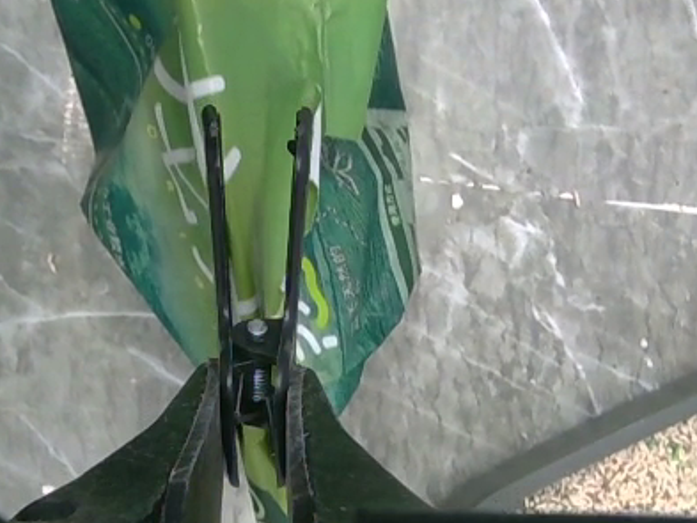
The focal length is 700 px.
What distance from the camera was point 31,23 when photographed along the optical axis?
1.038 ft

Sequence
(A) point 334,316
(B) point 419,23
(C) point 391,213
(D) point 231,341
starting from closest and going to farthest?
(D) point 231,341 < (A) point 334,316 < (C) point 391,213 < (B) point 419,23

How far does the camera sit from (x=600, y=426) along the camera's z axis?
339mm

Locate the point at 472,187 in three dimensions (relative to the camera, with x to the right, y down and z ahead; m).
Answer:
(0.060, -0.036, 0.351)

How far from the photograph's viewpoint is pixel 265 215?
14.9 centimetres

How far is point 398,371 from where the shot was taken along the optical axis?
0.347 m

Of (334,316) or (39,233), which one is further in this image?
(39,233)

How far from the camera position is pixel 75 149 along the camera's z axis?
0.320 metres

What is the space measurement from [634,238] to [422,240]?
10.8cm

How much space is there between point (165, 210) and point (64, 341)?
170mm

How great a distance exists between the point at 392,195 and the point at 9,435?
0.710 feet

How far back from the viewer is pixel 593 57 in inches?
14.18

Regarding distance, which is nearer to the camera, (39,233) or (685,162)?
(39,233)

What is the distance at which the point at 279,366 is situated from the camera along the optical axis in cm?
13.4

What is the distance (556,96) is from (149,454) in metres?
0.314

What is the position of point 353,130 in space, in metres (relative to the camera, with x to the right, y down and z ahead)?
(0.001, -0.040, 0.216)

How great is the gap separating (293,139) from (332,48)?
6.2 centimetres

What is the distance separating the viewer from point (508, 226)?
0.355 m

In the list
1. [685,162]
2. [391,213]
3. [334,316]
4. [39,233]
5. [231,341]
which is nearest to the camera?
[231,341]

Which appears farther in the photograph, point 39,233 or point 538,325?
point 538,325

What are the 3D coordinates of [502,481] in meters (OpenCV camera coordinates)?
(0.070, 0.100, 0.319)

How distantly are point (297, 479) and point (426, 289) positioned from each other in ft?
0.874

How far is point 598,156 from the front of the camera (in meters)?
0.361
